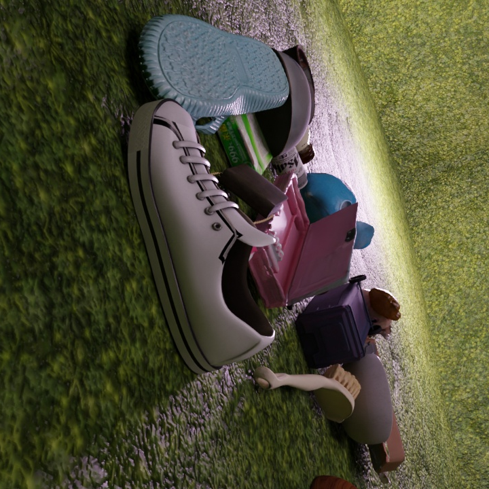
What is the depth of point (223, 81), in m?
0.659
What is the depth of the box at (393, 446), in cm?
106.3
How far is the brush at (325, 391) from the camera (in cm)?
78.0
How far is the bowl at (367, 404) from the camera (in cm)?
94.3
